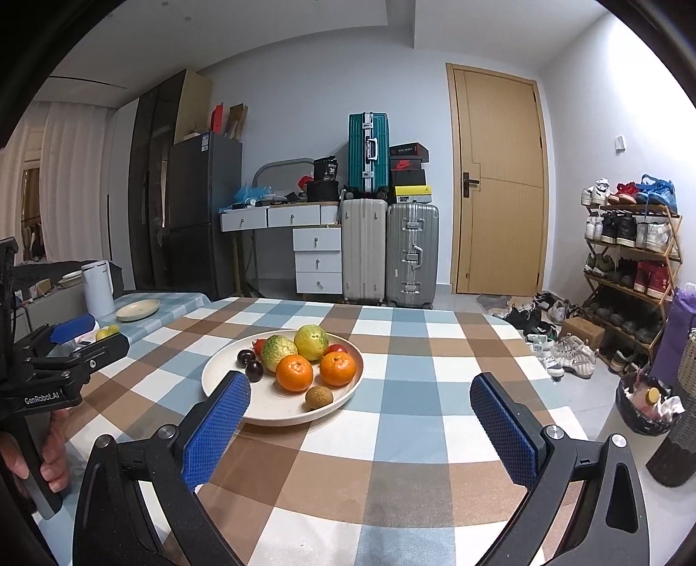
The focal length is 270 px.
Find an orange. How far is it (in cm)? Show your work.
Position in the image: (293, 372)
Opposite edges: (294, 354), (294, 392)
Size in the image = 392 − 354 = 38 px
Actual size ≈ 4.1 cm
Depth = focal length × actual size ÷ size in the image = 270 × 4.1 ÷ 38 = 29.1 cm
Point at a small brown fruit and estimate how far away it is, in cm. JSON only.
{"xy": [320, 395], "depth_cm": 24.9}
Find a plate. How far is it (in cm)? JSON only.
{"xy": [274, 405], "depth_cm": 26.0}
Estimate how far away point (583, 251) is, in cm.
152.5
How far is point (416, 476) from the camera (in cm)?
17.8
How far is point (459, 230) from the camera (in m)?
2.115
